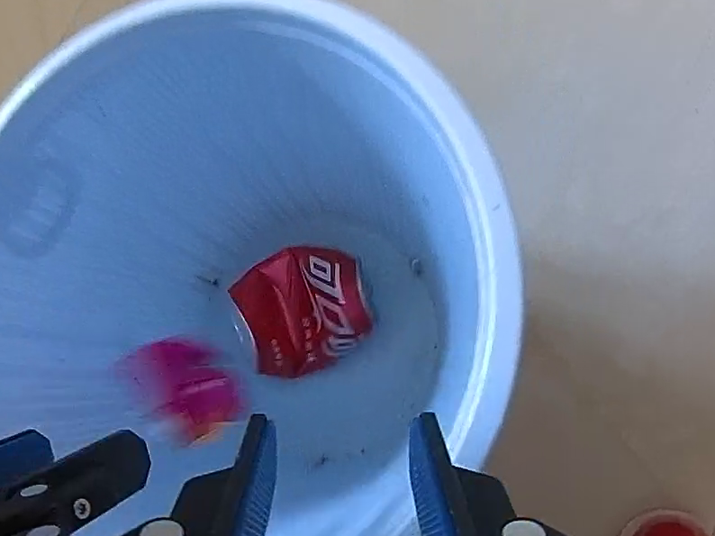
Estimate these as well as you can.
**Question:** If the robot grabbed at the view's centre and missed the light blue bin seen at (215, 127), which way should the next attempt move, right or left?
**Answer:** left

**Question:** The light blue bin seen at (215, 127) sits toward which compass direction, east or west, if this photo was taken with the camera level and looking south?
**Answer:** east

